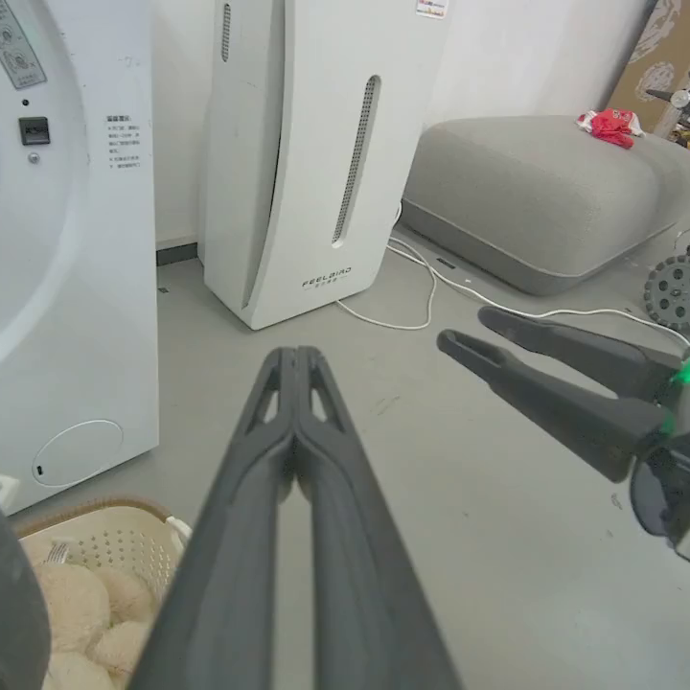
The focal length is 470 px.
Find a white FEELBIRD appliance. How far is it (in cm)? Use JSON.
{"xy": [328, 63], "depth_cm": 69.1}
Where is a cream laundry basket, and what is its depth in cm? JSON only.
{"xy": [119, 533], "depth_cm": 50.4}
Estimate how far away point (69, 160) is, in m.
0.413
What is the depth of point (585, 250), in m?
1.183
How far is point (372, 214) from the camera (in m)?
0.972
